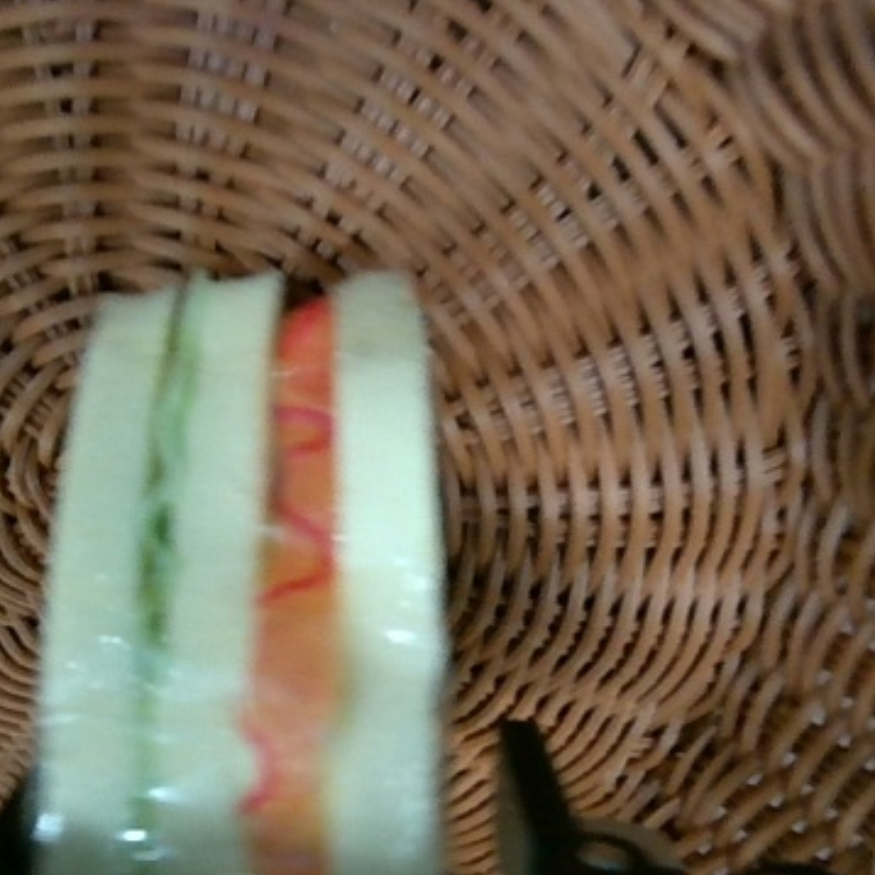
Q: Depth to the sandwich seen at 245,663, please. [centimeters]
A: around 12.8 cm
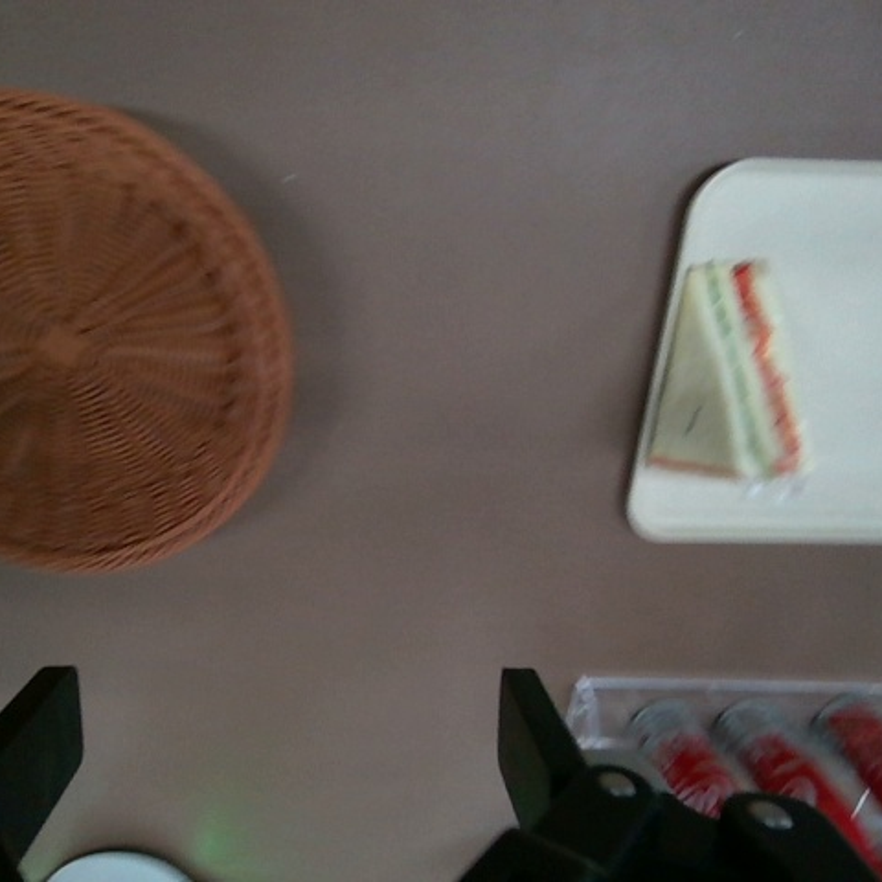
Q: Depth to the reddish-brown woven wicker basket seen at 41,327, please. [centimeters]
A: around 45.4 cm
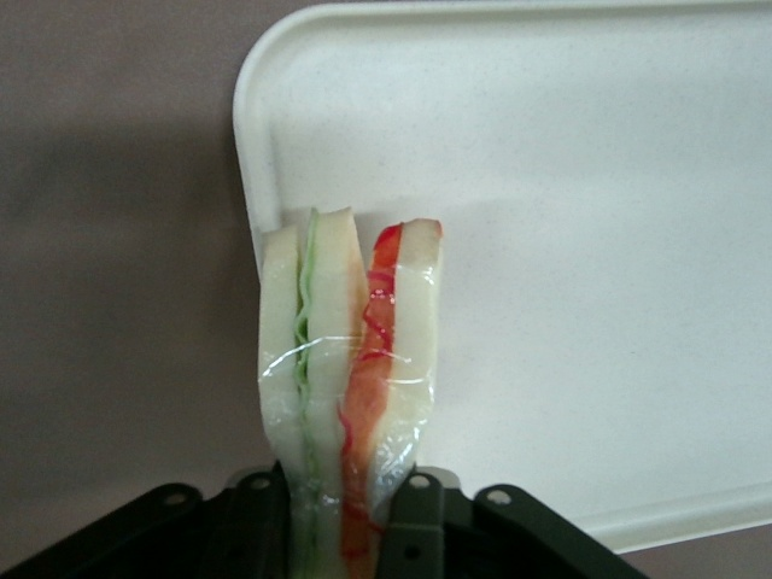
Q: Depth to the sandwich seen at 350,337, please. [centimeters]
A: around 11.7 cm
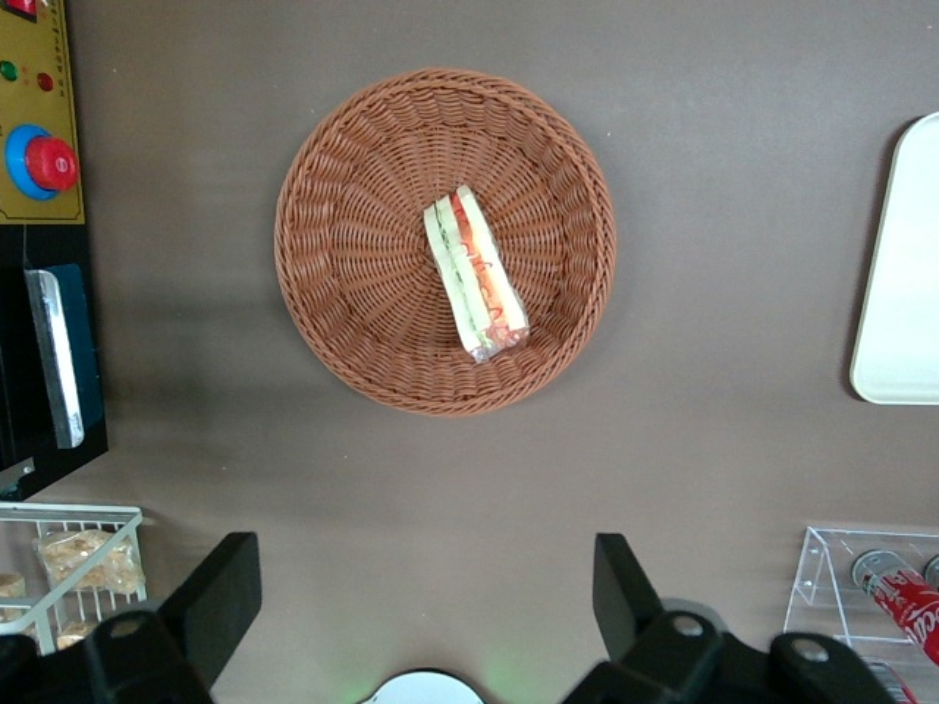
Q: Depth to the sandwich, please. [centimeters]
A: around 45.3 cm
